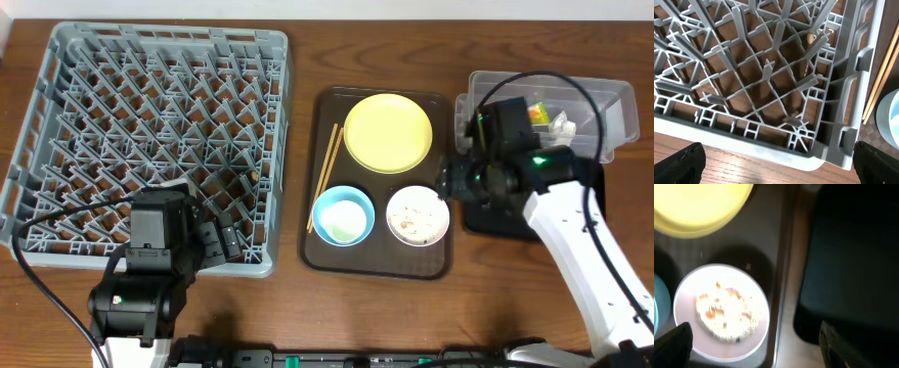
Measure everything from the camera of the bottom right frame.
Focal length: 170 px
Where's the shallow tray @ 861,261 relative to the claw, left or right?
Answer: I'm going with right.
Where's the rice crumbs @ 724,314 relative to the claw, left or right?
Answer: I'm going with left.
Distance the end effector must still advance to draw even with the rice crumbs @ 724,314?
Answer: Around 4.6 in forward.
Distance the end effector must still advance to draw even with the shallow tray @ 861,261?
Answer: Estimated 5.0 in.
